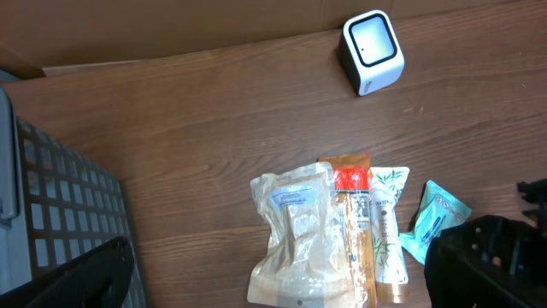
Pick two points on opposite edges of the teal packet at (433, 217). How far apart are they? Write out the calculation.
Real span: about 12.1 cm
Edges: (408, 252), (451, 195)
Span in pixels = sqrt((451 - 408)^2 + (252 - 195)^2) = 71 px
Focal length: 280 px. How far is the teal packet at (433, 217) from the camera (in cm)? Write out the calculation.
Depth = focal length * real span / span in pixels = 280 * 12.1 / 71 = 47.7 cm
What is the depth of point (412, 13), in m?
0.58
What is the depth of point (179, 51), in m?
0.63
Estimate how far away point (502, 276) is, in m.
0.07
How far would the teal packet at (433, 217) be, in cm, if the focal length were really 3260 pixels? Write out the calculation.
Depth = focal length * real span / span in pixels = 3260 * 12.1 / 71 = 555.6 cm
